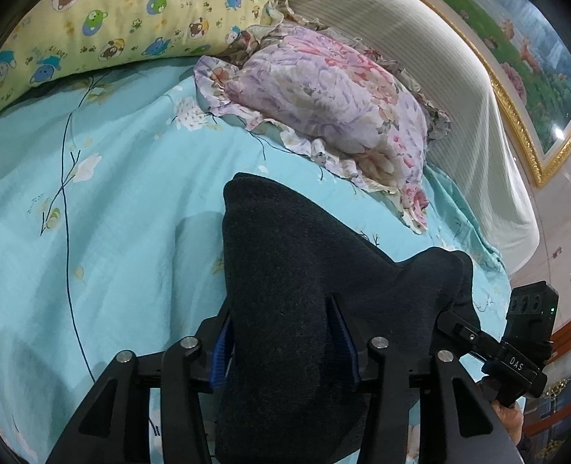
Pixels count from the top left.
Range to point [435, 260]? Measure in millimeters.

Looks like 161mm.

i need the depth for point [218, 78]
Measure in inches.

9.9in.

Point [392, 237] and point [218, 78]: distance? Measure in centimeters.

It comes to 33.0cm.

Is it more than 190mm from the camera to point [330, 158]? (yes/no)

Yes

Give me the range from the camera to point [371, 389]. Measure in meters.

Roughly 0.062m.

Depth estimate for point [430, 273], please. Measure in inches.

Approximately 5.7in.

